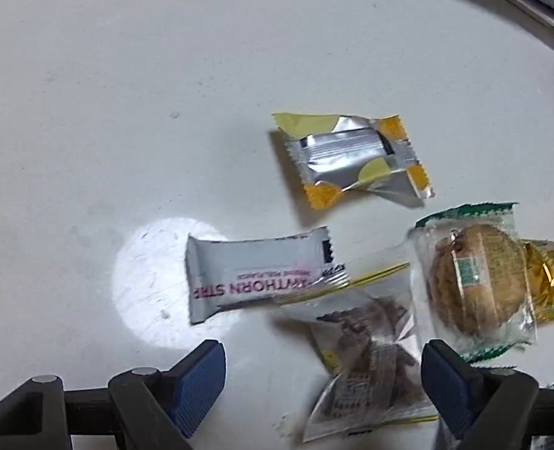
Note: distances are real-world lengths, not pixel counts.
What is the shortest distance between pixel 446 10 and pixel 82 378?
1.061ft

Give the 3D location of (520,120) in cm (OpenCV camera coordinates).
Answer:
(16.4, -7.4, 27.5)

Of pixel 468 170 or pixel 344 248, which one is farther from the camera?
pixel 468 170

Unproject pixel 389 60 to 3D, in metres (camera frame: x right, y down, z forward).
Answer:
(0.067, -0.101, 0.262)

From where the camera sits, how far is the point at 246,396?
187mm

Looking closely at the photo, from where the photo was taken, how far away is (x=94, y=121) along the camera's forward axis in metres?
0.208

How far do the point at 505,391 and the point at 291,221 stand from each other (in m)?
0.142

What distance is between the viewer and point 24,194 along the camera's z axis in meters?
0.190

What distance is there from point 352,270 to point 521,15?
28.4 cm

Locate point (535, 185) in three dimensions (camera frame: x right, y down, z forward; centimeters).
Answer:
(16.5, -2.7, 26.1)

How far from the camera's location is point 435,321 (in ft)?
0.710

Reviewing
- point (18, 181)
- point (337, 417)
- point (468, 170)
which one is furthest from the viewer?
point (468, 170)

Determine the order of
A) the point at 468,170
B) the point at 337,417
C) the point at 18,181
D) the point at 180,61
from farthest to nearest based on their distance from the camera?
the point at 468,170 → the point at 180,61 → the point at 18,181 → the point at 337,417

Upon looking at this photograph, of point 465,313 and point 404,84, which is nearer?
point 465,313

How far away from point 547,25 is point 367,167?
0.266 metres

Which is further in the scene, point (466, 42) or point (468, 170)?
point (466, 42)

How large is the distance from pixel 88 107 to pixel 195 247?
0.092 m

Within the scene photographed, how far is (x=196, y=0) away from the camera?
9.59 inches

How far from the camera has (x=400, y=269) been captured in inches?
7.82

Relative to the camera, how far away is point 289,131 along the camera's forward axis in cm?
21.2

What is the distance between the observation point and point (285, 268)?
193 mm

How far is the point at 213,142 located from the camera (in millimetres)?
219

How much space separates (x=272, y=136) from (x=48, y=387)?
16.8 cm
